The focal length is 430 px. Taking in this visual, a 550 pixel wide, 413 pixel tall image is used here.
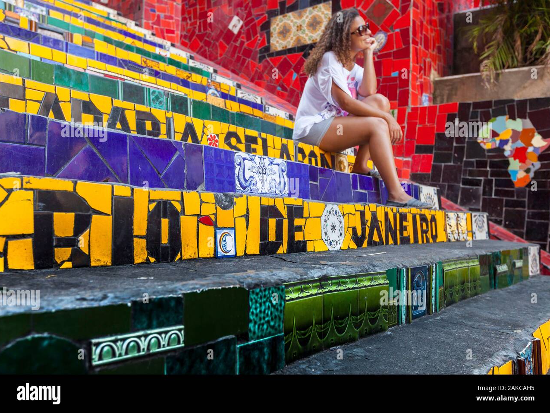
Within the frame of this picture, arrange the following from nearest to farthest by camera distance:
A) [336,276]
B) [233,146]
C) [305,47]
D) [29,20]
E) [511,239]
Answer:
[336,276]
[233,146]
[29,20]
[511,239]
[305,47]

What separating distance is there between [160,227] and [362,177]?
66.3 inches

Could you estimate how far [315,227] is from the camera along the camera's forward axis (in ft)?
5.58

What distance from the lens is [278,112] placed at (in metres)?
4.53

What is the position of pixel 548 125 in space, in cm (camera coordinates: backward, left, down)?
(-425, -268, -79)

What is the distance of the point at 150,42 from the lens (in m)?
4.92

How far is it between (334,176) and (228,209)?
114cm

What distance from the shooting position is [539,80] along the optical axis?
172 inches

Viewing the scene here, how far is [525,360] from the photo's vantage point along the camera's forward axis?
1.15m

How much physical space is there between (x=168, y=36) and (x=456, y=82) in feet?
15.4

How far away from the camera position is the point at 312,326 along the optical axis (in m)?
1.04

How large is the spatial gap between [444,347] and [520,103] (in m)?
4.11

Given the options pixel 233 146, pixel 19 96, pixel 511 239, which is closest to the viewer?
pixel 19 96

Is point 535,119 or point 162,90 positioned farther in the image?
point 535,119

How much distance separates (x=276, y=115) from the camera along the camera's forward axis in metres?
4.24

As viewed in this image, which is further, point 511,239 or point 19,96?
point 511,239

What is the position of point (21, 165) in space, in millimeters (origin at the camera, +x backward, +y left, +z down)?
(-1135, 661, -106)

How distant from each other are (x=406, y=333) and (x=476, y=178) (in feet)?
12.3

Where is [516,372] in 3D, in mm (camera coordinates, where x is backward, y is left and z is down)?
(-1087, -604, 414)

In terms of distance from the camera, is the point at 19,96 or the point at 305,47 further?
the point at 305,47

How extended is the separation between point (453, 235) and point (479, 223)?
2.30 feet

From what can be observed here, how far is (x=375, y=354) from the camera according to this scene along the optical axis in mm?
1059

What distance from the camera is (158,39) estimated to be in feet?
18.0
